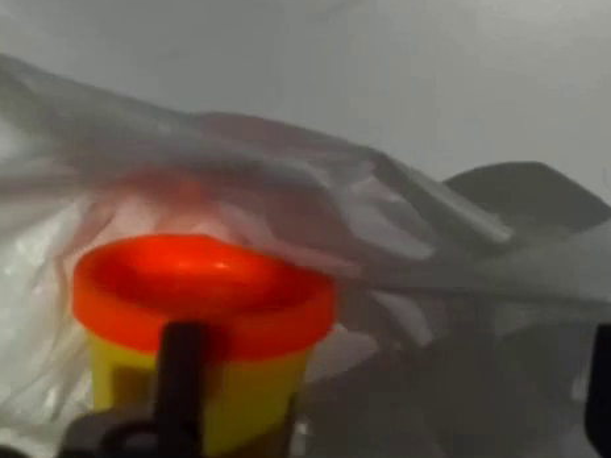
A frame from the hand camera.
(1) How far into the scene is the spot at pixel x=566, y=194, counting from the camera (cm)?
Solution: 22.0 cm
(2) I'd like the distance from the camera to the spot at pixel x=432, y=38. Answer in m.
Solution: 0.209 m
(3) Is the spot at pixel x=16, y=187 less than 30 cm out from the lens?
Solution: Yes
